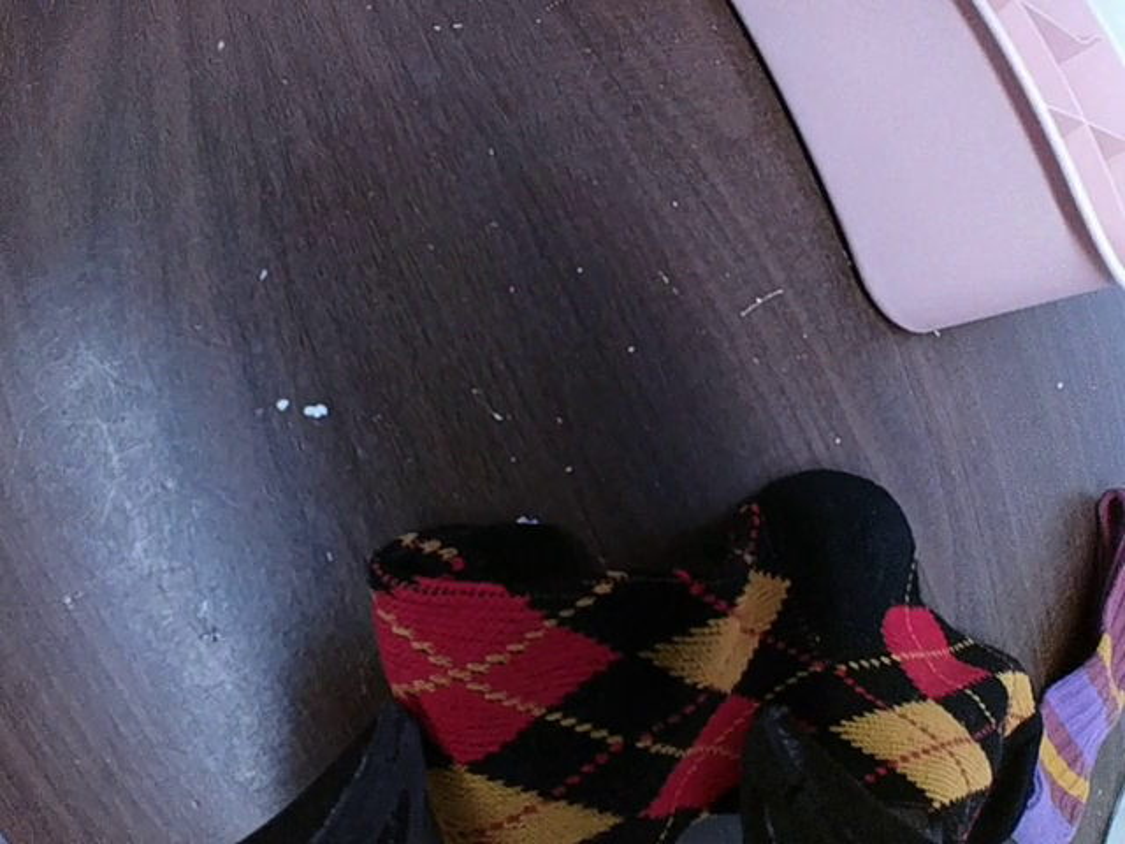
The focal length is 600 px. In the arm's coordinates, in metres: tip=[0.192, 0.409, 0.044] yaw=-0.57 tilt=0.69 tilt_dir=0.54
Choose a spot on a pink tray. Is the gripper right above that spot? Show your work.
Pink tray: pixel (962, 123)
Where the gripper would land: (577, 734)
Error right in the picture ≈ 0.091 m
Error up in the picture ≈ 0.127 m
Picture right, in the arm's axes = (cos(yaw), sin(yaw)) = (cos(-0.57), sin(-0.57)) = (0.842, -0.540)
Picture up, in the arm's axes = (-sin(yaw), cos(yaw)) = (0.540, 0.842)
Move = error right × picture right + error up × picture up = 0.091 × (0.842, -0.540) + 0.127 × (0.540, 0.842) = (0.145, 0.058) m
New position = tip + move = (0.192, 0.409) + (0.145, 0.058) = (0.337, 0.467) m
Length of the move = √(0.145² + 0.058²) = 0.156 m
Lined up (within 0.02 m)? 0.156 ≥ 0.02, so no
